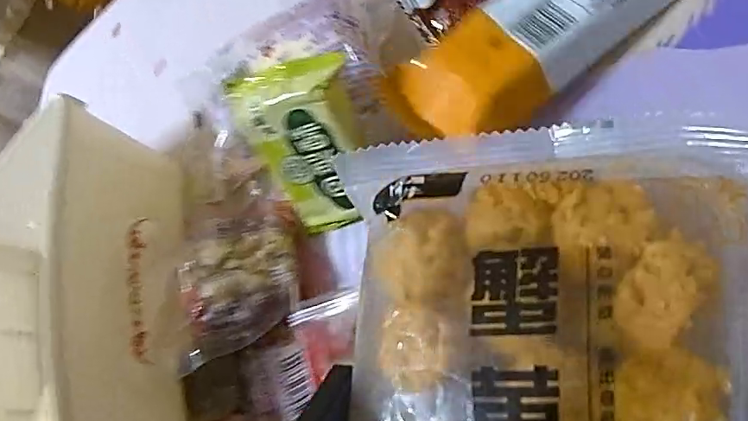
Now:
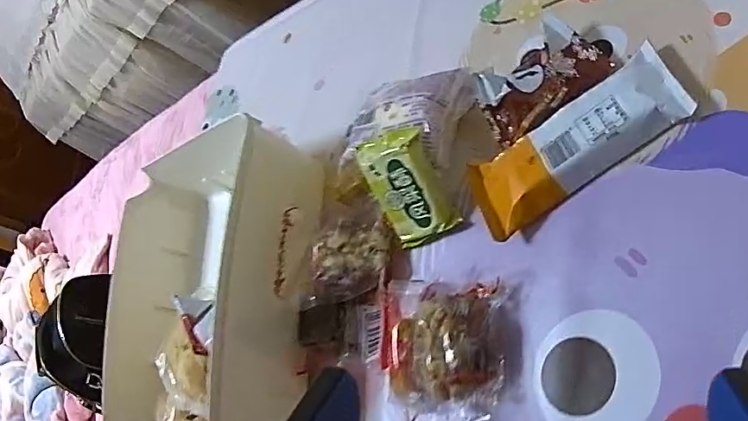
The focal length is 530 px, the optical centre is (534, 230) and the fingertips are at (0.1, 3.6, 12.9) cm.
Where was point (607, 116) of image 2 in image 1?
out of view
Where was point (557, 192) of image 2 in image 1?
[541, 90]
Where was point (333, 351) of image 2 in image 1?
out of view
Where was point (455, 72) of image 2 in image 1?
out of view
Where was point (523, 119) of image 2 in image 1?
[474, 10]
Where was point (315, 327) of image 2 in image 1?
[208, 397]
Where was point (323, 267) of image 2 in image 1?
[202, 300]
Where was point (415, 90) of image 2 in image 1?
[302, 17]
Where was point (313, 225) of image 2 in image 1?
[174, 240]
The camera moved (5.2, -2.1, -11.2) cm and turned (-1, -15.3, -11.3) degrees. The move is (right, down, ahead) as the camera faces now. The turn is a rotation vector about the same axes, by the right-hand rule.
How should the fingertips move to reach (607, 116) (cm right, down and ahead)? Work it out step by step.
In image 1: out of view, so can't triangulate
Depth by eye ~ 26.8 cm
Right of the camera ~ 3.8 cm
Down from the camera ~ -5.9 cm
Offset = (right, down, depth) - fingertips = (3.8, -5.9, 26.8) - (0.1, 3.6, 12.9) = (3.7, -9.5, 13.9) cm
Is that point where the fingertips would close? no
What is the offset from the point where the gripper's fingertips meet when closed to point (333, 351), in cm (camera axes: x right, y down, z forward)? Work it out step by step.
In image 1: out of view, so can't triangulate
Depth by eye ~ 32.4 cm
Right of the camera ~ -13.2 cm
Down from the camera ~ 7.9 cm
Offset = (right, down, depth) - fingertips = (-13.2, 7.9, 32.4) - (0.1, 3.6, 12.9) = (-13.3, 4.3, 19.5) cm
Is that point where the fingertips would close? no
